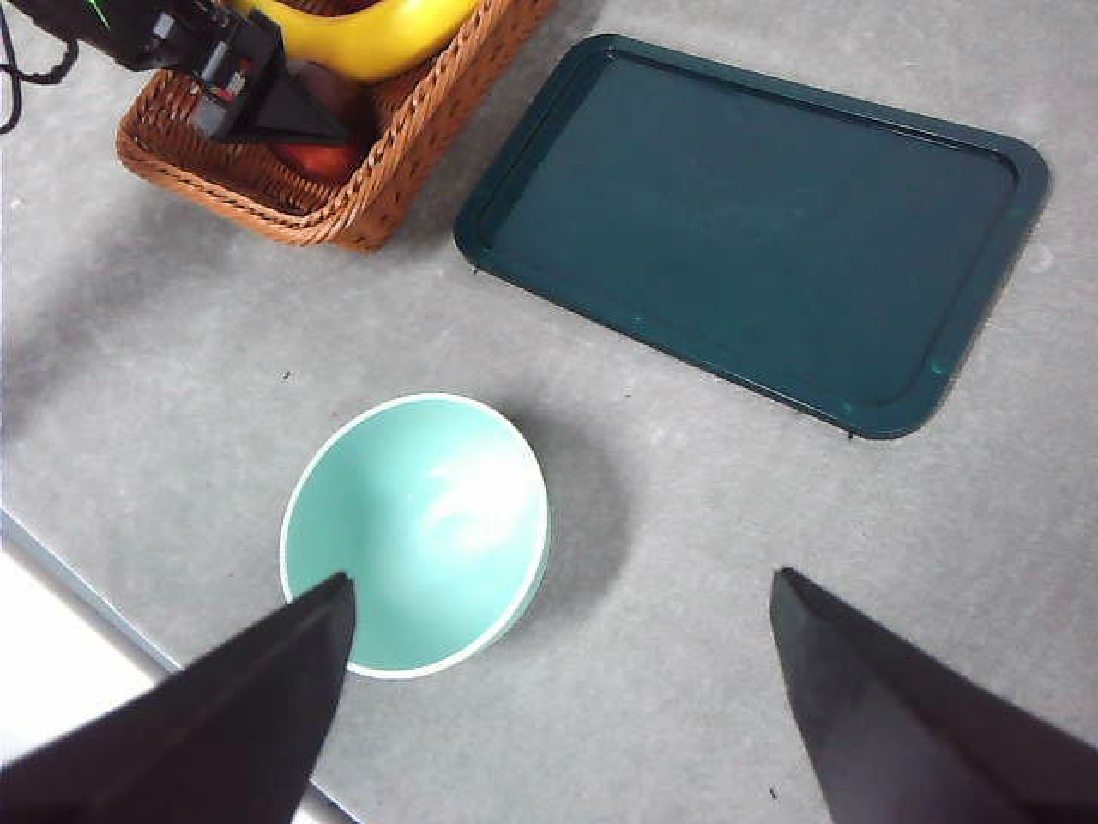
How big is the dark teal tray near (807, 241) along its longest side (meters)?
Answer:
0.266 meters
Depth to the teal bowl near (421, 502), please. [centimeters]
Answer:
38.0 centimeters
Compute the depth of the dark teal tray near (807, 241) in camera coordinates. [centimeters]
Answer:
37.8 centimeters
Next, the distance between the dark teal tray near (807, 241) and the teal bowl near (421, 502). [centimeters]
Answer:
22.8 centimeters
